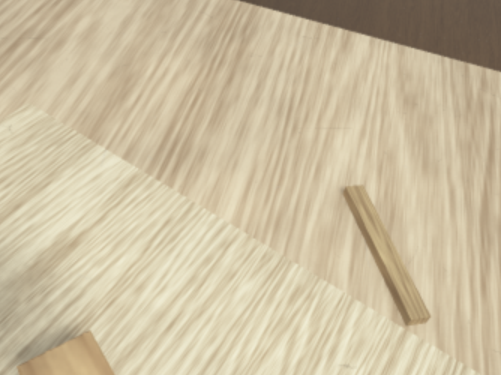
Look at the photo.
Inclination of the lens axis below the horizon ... 47°
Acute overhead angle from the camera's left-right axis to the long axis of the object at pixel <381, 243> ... 75°
